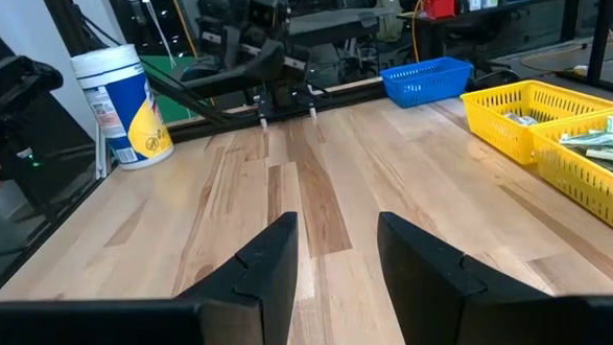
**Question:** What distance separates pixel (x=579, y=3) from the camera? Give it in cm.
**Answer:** 391.1 cm

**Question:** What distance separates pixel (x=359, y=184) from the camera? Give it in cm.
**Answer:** 44.3 cm

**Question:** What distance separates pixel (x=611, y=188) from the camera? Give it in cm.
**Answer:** 27.1 cm

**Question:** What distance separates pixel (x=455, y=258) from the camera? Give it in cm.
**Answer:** 7.2 cm

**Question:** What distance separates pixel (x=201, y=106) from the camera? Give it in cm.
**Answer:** 72.1 cm

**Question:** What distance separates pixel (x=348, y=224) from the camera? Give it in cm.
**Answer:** 37.4 cm

